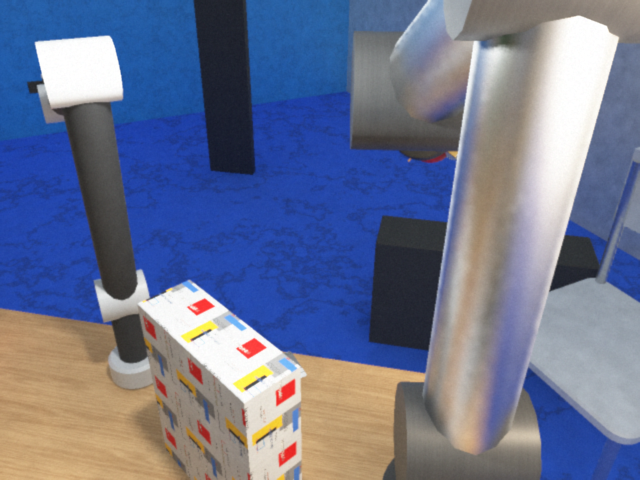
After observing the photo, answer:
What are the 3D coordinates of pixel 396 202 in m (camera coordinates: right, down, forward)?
(0.396, -0.194, 2.963)

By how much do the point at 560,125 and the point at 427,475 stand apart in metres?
0.318

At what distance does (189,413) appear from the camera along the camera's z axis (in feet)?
1.840

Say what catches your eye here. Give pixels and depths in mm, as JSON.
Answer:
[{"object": "box", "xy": [221, 390], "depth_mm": 478}]

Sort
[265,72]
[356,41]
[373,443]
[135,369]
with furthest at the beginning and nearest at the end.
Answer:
[265,72]
[135,369]
[373,443]
[356,41]

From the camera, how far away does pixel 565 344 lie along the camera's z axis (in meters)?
1.365

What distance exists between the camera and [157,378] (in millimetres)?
597

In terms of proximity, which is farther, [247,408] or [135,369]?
[135,369]

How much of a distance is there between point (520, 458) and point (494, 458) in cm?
2.2

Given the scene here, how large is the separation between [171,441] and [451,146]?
1.443ft

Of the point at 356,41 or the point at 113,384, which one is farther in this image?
the point at 113,384

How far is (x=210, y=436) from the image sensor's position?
0.539 meters

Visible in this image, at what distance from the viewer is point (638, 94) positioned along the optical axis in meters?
2.350

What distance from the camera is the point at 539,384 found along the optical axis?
6.168 feet

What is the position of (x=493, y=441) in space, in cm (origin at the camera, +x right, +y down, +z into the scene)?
(14.8, 17.2, 48.9)

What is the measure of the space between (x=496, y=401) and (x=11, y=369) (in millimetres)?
652

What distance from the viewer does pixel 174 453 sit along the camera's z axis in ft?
2.136

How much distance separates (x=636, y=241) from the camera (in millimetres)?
2513
